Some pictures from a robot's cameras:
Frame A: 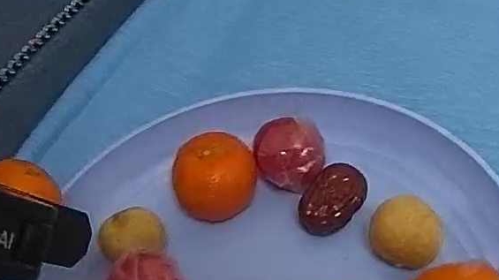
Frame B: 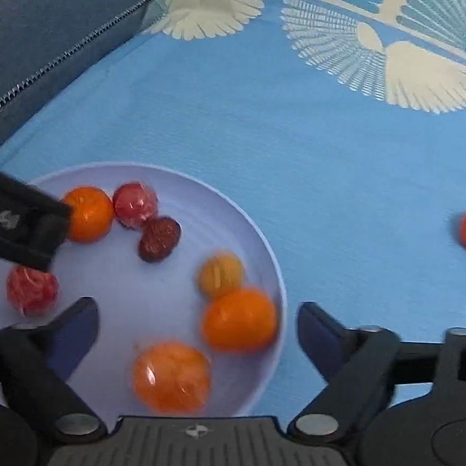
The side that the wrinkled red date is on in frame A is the right.
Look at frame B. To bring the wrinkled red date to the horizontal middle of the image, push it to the right.
